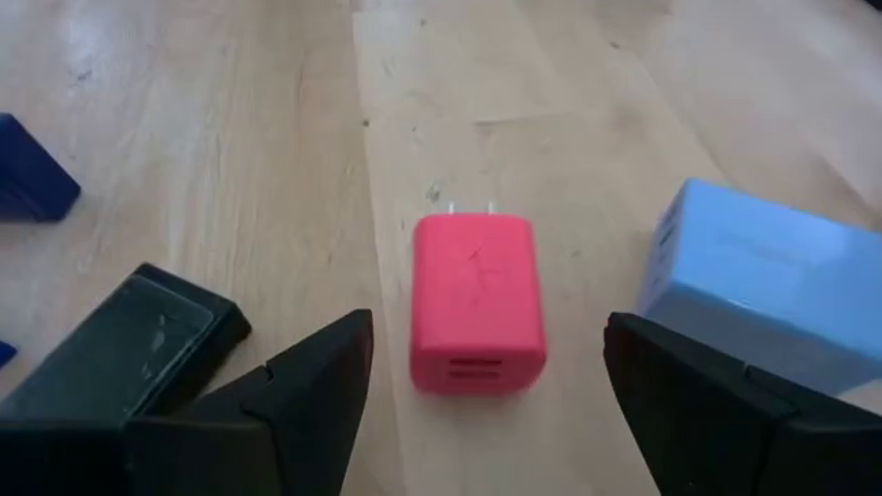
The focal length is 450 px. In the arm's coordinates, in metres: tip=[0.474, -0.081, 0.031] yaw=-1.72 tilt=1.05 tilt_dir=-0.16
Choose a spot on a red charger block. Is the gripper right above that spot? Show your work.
Red charger block: at (478, 332)
Going straight down, the gripper lands at: (486, 326)
Gap right in the picture ≈ -0.003 m
Gap up in the picture ≈ -0.008 m
Picture right, in the arm's axes = (cos(yaw), sin(yaw)) = (cos(-1.72), sin(-1.72)) = (-0.149, -0.989)
Picture up, in the arm's axes = (-sin(yaw), cos(yaw)) = (0.989, -0.149)
Move = gap right · picture right + gap up · picture up = -0.003 · (-0.149, -0.989) + (-0.008) · (0.989, -0.149) = (-0.007, 0.004) m
Target = tip + move = (0.474, -0.081) + (-0.007, 0.004) = (0.467, -0.077) m
Length of the move = √((-0.007)² + 0.004²) = 0.008 m
Lined up (within 0.02 m)? 0.008 < 0.02, so yes
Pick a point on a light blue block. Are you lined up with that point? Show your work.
Light blue block: at (764, 281)
Going straight down, the gripper lands at: (486, 326)
Gap right in the picture ≈ 0.072 m
Gap up in the picture ≈ 0.011 m
Picture right, in the arm's axes = (cos(yaw), sin(yaw)) = (cos(-1.72), sin(-1.72)) = (-0.149, -0.989)
Picture up, in the arm's axes = (-sin(yaw), cos(yaw)) = (0.989, -0.149)
Move = gap right · picture right + gap up · picture up = 0.072 · (-0.149, -0.989) + 0.011 · (0.989, -0.149) = (0.000, -0.073) m
Target = tip + move = (0.474, -0.081) + (0.000, -0.073) = (0.474, -0.154) m
Length of the move = √(0.000² + (-0.073)²) = 0.073 m
Lined up (within 0.02 m)? 0.073 ≥ 0.02, so no
